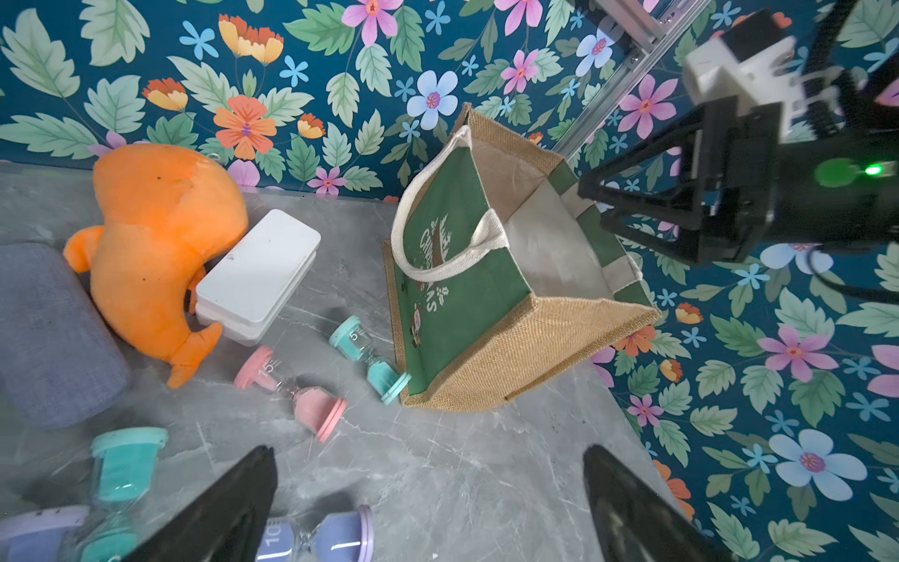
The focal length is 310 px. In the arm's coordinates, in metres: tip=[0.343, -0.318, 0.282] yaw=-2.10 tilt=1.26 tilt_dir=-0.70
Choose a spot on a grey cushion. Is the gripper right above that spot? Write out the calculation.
Grey cushion: at (63, 367)
Spot straight below the gripper: (288, 543)
Error right in the picture ≈ -0.192 m
Error up in the picture ≈ 0.087 m
Picture right, in the arm's axes = (cos(yaw), sin(yaw)) = (cos(-2.10), sin(-2.10)) = (-0.505, -0.863)
Picture up, in the arm's axes = (-sin(yaw), cos(yaw)) = (0.863, -0.505)
Move = error right · picture right + error up · picture up = -0.192 · (-0.505, -0.863) + 0.087 · (0.863, -0.505) = (0.172, 0.122) m
Target = tip + move = (0.343, -0.318) + (0.172, 0.122) = (0.515, -0.196) m
Distance to move = √(0.172² + 0.122²) = 0.211 m
Lined up (within 0.02 m)? 0.211 ≥ 0.02, so no
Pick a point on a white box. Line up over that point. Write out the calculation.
White box: at (245, 291)
Spot straight below the gripper: (288, 543)
Error right in the picture ≈ -0.104 m
Error up in the picture ≈ 0.179 m
Picture right, in the arm's axes = (cos(yaw), sin(yaw)) = (cos(-2.10), sin(-2.10)) = (-0.505, -0.863)
Picture up, in the arm's axes = (-sin(yaw), cos(yaw)) = (0.863, -0.505)
Move = error right · picture right + error up · picture up = -0.104 · (-0.505, -0.863) + 0.179 · (0.863, -0.505) = (0.207, -0.001) m
Target = tip + move = (0.343, -0.318) + (0.207, -0.001) = (0.550, -0.319) m
Distance to move = √(0.207² + (-0.001)²) = 0.207 m
Lined up before moving (within 0.02 m)? 0.207 ≥ 0.02, so no
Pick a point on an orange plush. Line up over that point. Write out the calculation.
Orange plush: at (170, 200)
Spot straight below the gripper: (288, 543)
Error right in the picture ≈ -0.186 m
Error up in the picture ≈ 0.220 m
Picture right, in the arm's axes = (cos(yaw), sin(yaw)) = (cos(-2.10), sin(-2.10)) = (-0.505, -0.863)
Picture up, in the arm's axes = (-sin(yaw), cos(yaw)) = (0.863, -0.505)
Move = error right · picture right + error up · picture up = -0.186 · (-0.505, -0.863) + 0.220 · (0.863, -0.505) = (0.284, 0.049) m
Target = tip + move = (0.343, -0.318) + (0.284, 0.049) = (0.627, -0.269) m
Distance to move = √(0.284² + 0.049²) = 0.288 m
Lined up before moving (within 0.02 m)? 0.288 ≥ 0.02, so no
